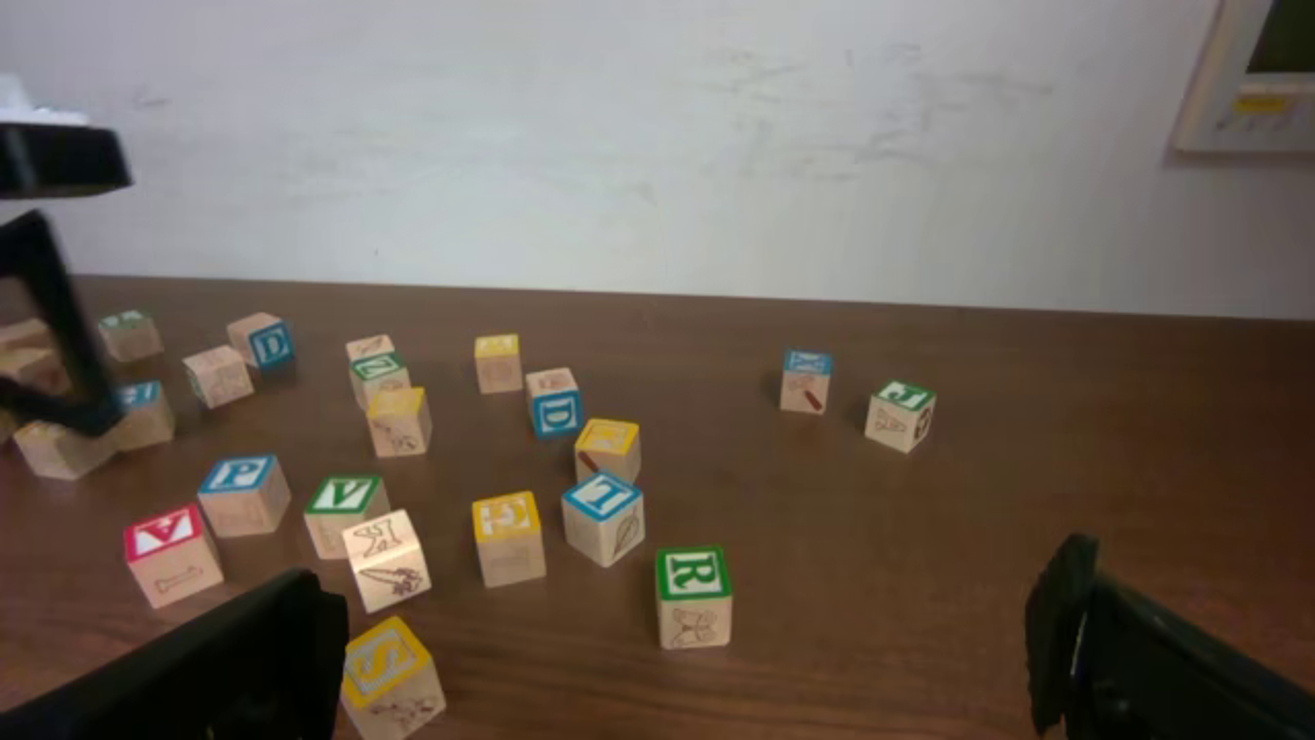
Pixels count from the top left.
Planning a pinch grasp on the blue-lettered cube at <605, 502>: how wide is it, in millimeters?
Approximately 40 mm
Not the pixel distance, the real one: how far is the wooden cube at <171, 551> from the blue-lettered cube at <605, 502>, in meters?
Approximately 0.204 m
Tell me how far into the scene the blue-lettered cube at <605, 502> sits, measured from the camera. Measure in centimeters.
Approximately 33.0 cm
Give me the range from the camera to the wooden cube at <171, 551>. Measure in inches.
Approximately 12.2 in
